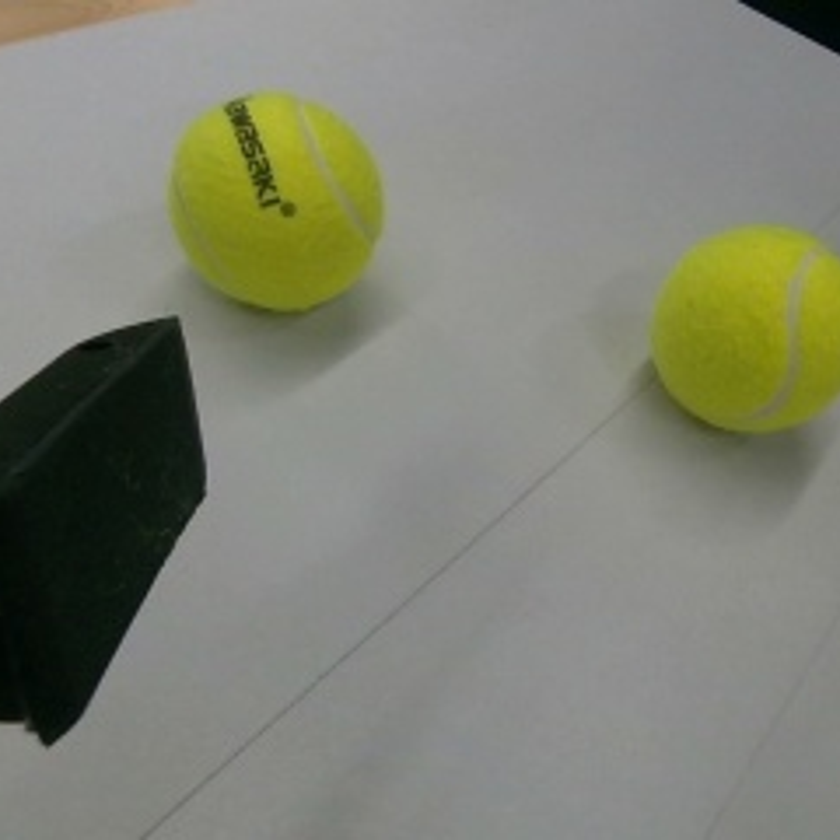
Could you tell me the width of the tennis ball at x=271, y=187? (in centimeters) Probably around 6.2 cm.
